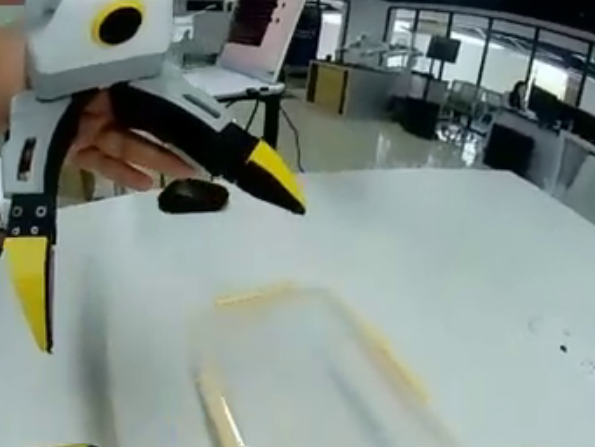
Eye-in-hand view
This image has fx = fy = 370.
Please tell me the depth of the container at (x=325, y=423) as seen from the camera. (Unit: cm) 23.7 centimeters
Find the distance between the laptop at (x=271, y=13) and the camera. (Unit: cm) 63.3 centimeters
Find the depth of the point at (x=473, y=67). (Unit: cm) 494.9 centimeters
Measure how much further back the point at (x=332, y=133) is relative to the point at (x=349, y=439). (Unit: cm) 370.5 centimeters
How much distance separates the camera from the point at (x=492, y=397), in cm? 26.4 centimeters
